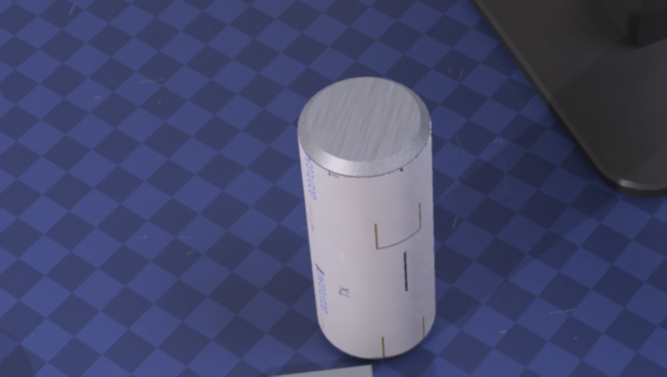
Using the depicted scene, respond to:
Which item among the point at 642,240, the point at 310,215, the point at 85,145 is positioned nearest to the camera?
the point at 310,215

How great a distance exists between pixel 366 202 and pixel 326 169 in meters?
0.022

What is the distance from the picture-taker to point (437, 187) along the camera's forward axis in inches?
34.41

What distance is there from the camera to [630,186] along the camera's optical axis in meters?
0.857

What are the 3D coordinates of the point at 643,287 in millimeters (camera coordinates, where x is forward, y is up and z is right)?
(829, -45, 141)

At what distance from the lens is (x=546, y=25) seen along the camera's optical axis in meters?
0.925

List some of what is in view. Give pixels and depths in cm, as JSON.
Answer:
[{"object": "can", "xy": [370, 214], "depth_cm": 72.9}]

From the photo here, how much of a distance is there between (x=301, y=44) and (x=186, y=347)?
0.635 ft

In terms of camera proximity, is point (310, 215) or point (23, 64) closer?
point (310, 215)

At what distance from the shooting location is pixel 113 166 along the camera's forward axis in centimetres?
89.4

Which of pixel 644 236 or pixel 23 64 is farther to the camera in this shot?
pixel 23 64

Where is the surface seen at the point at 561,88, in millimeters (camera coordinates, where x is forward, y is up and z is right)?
(897, 49, 112)

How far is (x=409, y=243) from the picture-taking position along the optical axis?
752mm

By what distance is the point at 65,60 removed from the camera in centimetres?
94.2

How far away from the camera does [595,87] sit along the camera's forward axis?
0.896 m

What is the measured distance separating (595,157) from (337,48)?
0.151 metres

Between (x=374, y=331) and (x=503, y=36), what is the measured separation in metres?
0.203

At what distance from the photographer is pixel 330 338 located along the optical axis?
81.2 centimetres
